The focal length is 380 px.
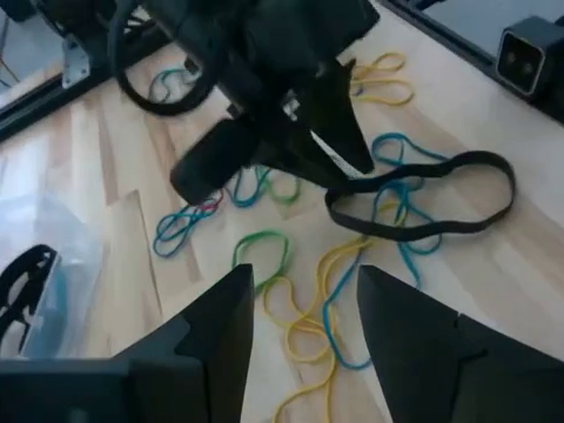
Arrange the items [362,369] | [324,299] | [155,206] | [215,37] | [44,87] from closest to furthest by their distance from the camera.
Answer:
[215,37] < [362,369] < [324,299] < [155,206] < [44,87]

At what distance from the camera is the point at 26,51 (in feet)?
9.464

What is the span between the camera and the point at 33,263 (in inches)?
14.86

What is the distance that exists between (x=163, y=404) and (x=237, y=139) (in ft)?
0.611

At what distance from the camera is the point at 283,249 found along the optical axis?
323 millimetres

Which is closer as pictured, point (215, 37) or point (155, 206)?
point (215, 37)

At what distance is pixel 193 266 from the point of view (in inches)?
13.64

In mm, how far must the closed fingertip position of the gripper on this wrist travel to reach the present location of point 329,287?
190

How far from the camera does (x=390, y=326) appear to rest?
0.083m

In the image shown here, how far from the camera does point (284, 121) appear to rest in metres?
0.237

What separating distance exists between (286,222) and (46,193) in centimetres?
35.0

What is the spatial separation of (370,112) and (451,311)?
1.076 ft

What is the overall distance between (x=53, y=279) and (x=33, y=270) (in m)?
0.047

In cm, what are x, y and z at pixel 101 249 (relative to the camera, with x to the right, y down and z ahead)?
(-19.2, 4.1, 39.8)

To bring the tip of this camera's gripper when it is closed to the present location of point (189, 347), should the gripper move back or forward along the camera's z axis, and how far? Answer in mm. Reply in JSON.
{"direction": "back", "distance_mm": 48}

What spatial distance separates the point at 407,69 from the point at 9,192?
542 mm

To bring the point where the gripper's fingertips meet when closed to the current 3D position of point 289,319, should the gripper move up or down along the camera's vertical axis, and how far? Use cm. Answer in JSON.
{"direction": "down", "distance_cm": 6.2}

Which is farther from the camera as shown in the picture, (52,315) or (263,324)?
(52,315)

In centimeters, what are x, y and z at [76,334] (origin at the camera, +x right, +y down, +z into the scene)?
(-19.3, 11.5, 34.9)

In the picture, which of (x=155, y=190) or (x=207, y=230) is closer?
(x=207, y=230)

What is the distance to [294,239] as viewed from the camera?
327 mm

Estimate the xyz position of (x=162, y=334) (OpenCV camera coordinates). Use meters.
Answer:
(-0.021, 0.021, 0.065)

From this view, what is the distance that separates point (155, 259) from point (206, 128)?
0.171 m

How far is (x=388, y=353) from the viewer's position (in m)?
0.084

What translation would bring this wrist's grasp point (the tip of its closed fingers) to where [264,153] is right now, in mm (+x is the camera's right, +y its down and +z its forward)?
(-18, -56, 127)

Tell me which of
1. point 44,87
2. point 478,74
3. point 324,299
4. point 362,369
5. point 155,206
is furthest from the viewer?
point 44,87

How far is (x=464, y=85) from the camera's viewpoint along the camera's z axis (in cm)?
35.8
